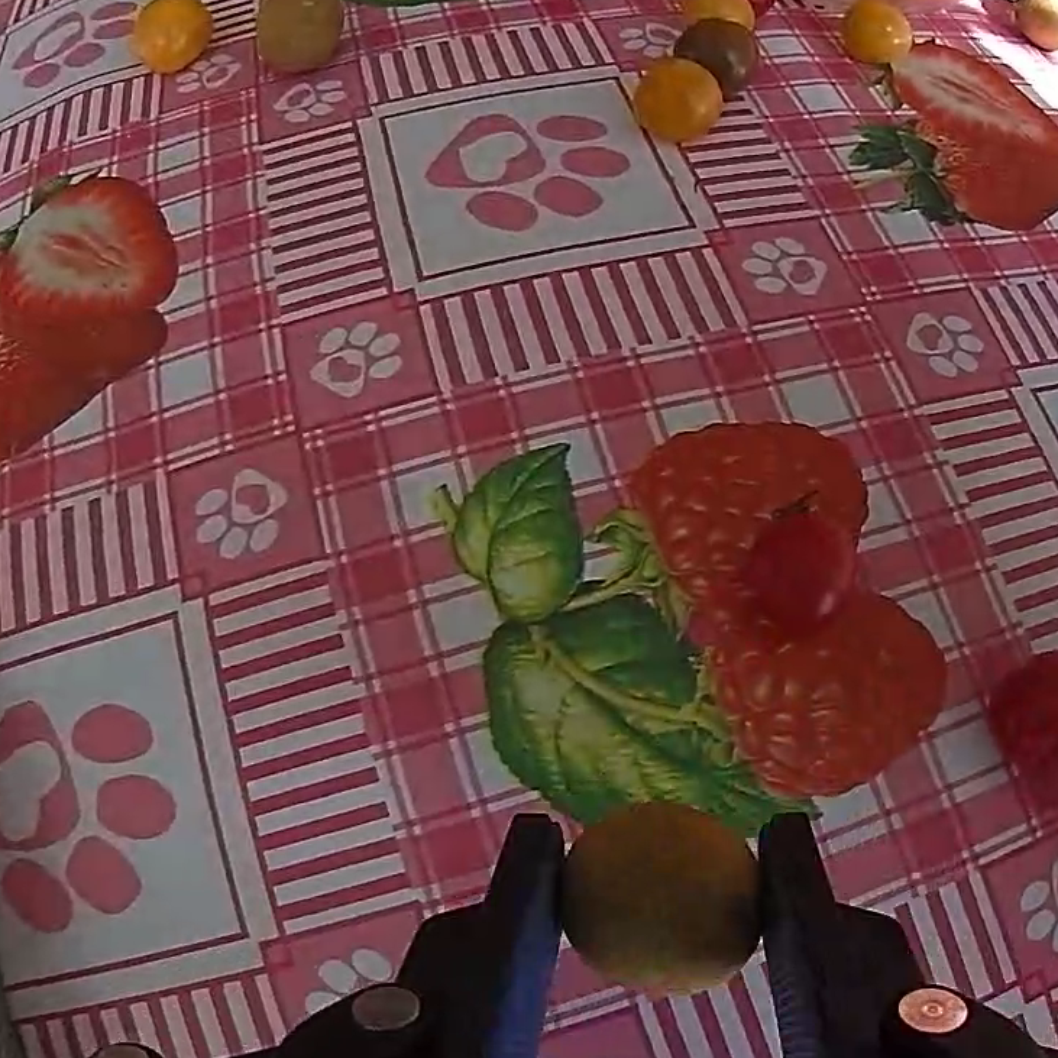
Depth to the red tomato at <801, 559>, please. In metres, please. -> The camera is 0.16 metres from the red tomato at <801, 559>.
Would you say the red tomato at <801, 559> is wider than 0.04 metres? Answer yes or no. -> No.
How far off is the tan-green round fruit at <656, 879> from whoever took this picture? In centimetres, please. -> The camera is 11 centimetres from the tan-green round fruit at <656, 879>.
